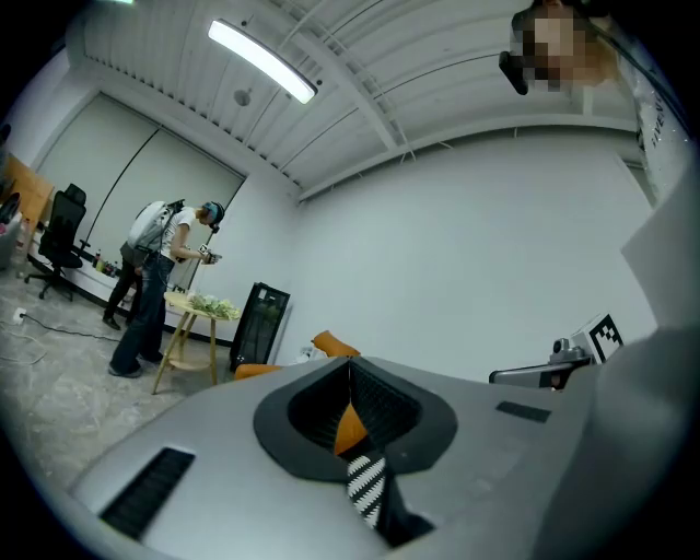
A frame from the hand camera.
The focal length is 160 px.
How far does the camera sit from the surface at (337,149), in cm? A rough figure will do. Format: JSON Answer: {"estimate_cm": 176}
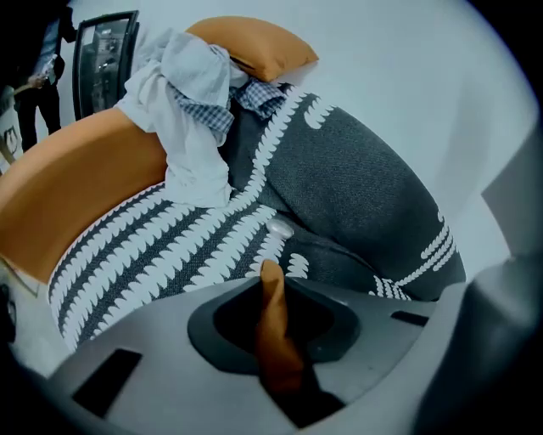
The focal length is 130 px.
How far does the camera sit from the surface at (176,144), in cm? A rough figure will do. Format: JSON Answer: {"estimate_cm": 22}
